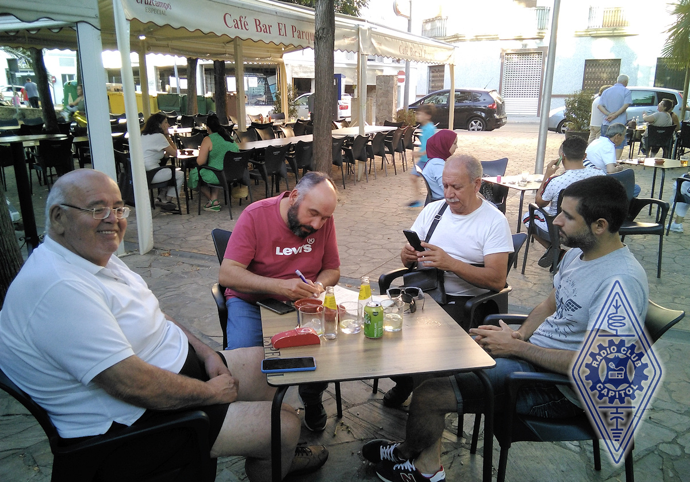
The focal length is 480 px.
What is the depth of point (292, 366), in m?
1.700
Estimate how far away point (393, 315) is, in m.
2.066
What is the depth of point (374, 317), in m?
1.922
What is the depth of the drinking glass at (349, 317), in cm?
211.7
